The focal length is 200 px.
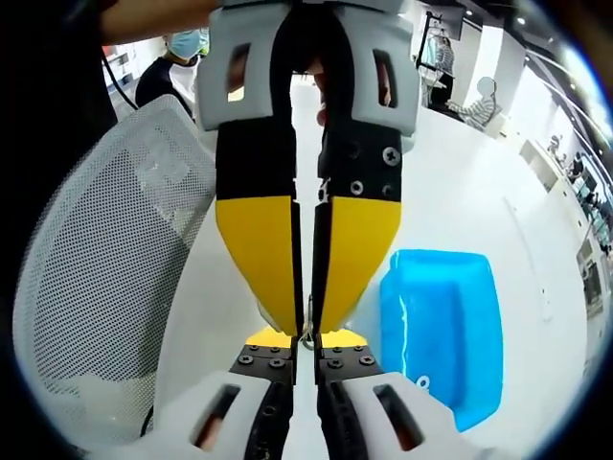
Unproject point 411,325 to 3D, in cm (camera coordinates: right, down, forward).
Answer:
(10.0, 8.9, 16.4)

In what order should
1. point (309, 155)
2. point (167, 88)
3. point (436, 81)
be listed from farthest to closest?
1. point (436, 81)
2. point (167, 88)
3. point (309, 155)

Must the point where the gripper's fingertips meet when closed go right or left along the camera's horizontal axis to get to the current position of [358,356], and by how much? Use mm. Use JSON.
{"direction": "right", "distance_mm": 18}

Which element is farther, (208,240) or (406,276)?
(208,240)

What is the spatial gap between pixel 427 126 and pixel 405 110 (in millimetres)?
561

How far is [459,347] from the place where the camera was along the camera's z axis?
14.5 cm

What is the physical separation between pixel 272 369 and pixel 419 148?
44.5cm

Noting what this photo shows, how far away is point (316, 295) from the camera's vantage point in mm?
62

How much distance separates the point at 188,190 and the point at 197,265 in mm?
110

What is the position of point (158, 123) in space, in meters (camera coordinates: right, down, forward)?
(-0.191, -0.142, 0.177)

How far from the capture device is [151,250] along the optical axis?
185 millimetres

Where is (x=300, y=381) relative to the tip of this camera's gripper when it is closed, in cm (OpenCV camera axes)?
(-1.1, 6.3, 1.3)

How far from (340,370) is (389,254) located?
6.58 inches

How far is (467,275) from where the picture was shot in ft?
0.549

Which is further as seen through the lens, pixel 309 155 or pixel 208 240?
pixel 309 155

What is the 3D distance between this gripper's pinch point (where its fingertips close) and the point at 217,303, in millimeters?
104

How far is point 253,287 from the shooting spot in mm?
57

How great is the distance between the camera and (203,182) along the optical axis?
0.840 ft

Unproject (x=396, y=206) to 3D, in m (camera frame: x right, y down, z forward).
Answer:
(0.025, -0.008, 0.053)

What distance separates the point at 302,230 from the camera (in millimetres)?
226

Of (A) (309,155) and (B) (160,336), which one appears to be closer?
(B) (160,336)

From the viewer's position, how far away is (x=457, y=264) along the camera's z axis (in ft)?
0.523

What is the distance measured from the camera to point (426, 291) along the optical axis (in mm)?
183

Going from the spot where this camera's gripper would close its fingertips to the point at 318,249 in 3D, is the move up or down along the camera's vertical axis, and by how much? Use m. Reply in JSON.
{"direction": "up", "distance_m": 0.057}

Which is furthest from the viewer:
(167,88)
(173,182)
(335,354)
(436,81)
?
(436,81)

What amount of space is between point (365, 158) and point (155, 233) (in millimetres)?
243

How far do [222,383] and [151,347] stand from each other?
0.201 metres
